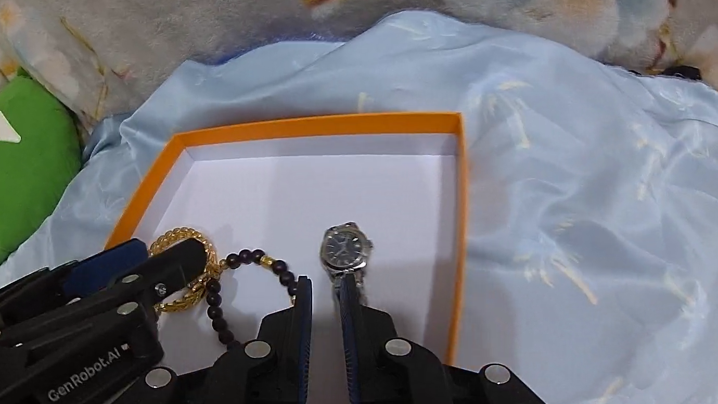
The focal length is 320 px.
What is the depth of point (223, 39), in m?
0.261
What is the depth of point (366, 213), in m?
0.170
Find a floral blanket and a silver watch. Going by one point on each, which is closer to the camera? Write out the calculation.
Floral blanket: pixel (113, 4), depth ~ 21.8 cm
Silver watch: pixel (347, 248), depth ~ 15.4 cm
Depths: 15.4 < 21.8
Closer: silver watch
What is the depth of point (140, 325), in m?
0.080
